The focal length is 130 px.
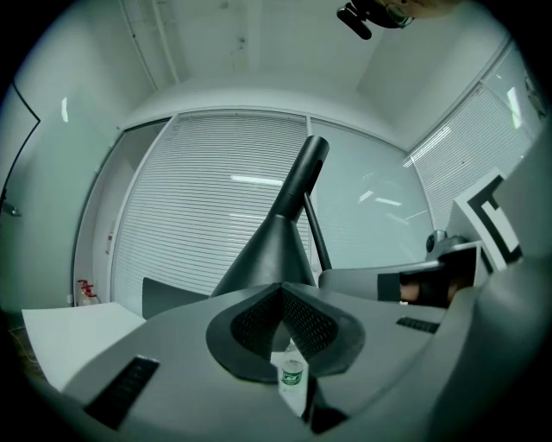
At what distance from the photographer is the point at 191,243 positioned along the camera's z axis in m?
0.582

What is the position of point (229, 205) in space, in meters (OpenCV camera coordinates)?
(-0.248, -0.077, 0.659)

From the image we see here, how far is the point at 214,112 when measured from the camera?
0.880 m

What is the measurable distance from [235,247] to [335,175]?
0.747m

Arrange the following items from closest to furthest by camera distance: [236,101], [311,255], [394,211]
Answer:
[311,255]
[394,211]
[236,101]

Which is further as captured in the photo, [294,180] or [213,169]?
[213,169]

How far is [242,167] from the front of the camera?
734 mm

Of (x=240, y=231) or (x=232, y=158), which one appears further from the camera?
(x=232, y=158)

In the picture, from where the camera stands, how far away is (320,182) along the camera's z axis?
0.760 meters

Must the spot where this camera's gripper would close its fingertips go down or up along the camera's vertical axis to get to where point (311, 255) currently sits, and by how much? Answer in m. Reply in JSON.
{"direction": "down", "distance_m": 0.118}

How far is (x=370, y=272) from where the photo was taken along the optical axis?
0.083 metres

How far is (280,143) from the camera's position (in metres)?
0.821

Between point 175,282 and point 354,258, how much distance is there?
94.6 cm

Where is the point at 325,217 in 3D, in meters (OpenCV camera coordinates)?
(0.267, -0.014, 0.693)

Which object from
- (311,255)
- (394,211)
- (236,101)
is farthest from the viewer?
(236,101)

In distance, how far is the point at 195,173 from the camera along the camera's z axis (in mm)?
694

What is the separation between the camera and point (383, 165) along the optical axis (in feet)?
2.896

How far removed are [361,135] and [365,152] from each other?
0.237 metres

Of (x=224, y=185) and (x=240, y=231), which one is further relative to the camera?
(x=224, y=185)

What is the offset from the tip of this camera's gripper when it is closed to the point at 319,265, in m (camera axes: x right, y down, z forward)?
(0.199, 0.166, 0.489)

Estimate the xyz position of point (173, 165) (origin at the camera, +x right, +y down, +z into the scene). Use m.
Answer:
(-0.692, -0.370, 0.699)

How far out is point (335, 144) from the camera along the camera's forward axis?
34.62 inches

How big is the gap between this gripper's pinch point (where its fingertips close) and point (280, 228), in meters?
0.061

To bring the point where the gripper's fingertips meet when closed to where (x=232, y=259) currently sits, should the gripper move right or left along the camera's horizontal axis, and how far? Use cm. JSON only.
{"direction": "left", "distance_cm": 22.0}

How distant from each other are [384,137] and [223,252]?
1758 mm

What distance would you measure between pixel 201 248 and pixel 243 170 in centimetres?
49.0

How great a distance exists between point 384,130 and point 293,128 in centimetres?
113.0
